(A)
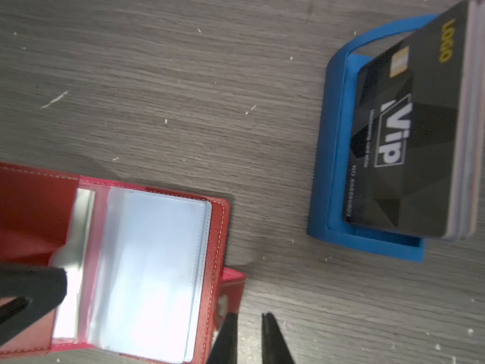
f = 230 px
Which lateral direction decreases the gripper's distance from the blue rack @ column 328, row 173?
right
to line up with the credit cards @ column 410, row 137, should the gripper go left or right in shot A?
right
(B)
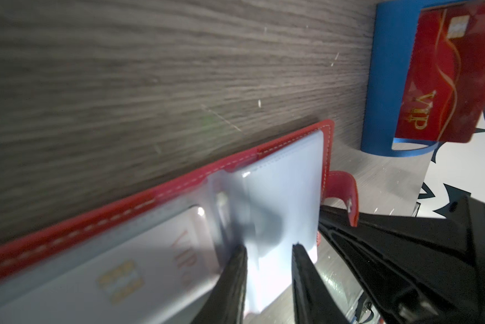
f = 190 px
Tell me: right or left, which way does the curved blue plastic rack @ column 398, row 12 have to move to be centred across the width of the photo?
left
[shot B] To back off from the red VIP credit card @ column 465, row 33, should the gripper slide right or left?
left
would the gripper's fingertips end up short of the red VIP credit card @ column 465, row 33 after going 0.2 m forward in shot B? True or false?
false
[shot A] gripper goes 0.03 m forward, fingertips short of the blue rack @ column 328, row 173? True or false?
true
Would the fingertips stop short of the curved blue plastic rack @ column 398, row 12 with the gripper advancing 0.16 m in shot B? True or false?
false
